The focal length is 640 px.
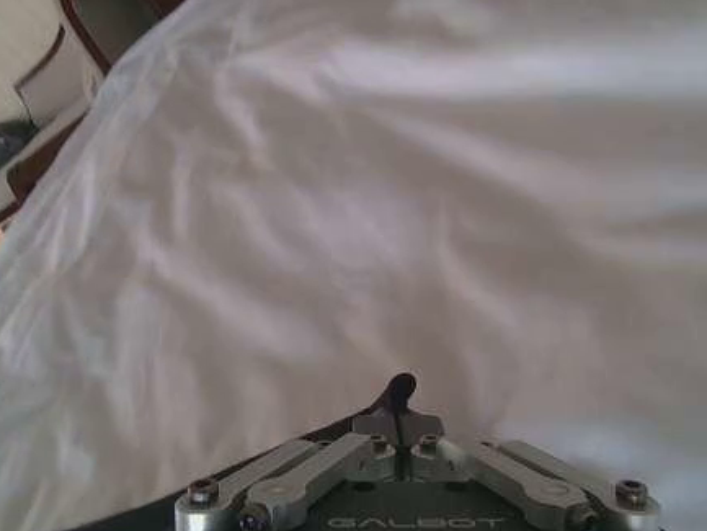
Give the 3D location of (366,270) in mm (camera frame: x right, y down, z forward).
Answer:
(7, 3, 348)

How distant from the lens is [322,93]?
0.540 m

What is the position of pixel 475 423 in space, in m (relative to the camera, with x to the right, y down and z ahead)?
(0.047, 0.061, 0.242)

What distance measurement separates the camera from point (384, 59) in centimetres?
48.7

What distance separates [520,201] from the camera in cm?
31.0

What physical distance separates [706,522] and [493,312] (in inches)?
4.92

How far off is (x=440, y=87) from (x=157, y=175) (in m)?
0.366

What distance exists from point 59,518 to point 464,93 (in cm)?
34.9

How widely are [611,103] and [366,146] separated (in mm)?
171

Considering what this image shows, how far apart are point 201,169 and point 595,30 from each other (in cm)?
37.8

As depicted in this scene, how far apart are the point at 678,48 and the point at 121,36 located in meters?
2.985

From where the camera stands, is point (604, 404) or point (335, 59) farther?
point (335, 59)

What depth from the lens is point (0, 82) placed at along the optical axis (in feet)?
11.987

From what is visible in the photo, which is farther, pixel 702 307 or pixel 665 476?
pixel 702 307

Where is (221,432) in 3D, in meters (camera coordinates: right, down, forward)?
(-0.069, 0.088, 0.334)

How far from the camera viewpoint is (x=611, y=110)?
30.8 cm

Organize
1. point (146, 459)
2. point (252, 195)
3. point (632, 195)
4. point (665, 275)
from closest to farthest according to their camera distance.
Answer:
point (665, 275) → point (632, 195) → point (146, 459) → point (252, 195)

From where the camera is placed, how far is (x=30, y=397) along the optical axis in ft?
1.585

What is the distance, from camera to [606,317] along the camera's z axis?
0.759 feet

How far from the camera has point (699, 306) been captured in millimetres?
209

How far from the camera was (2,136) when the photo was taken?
3554mm

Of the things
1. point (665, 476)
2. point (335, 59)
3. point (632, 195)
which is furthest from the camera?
point (335, 59)

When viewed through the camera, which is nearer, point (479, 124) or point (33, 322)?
point (479, 124)
